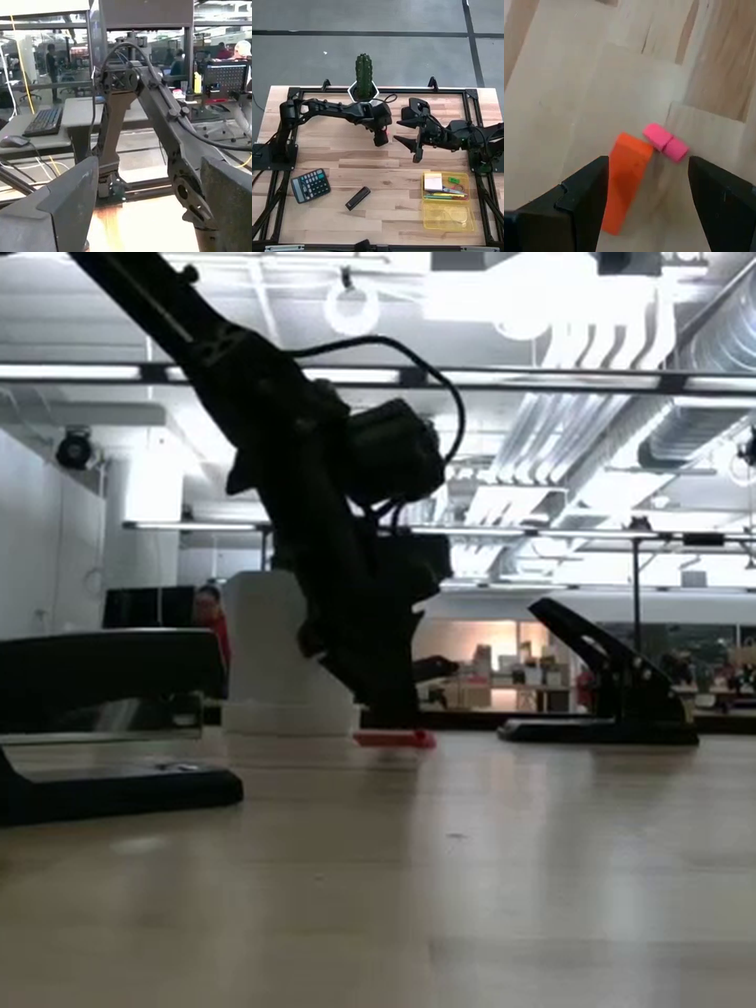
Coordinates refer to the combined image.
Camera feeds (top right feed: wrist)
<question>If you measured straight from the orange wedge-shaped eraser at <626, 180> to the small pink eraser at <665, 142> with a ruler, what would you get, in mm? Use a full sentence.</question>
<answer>The distance separating the orange wedge-shaped eraser at <626, 180> and the small pink eraser at <665, 142> is roughly 28 millimetres.</answer>
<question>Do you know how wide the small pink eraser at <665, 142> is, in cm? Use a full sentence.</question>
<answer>The width of the small pink eraser at <665, 142> is 1.4 centimetres.</answer>
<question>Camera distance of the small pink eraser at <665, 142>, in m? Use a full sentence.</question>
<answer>The small pink eraser at <665, 142> sits 0.116 metres from the camera.</answer>
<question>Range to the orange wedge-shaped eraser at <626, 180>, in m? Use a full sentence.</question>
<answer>From the viewpoint of this photo, the orange wedge-shaped eraser at <626, 180> is 0.116 metres away.</answer>
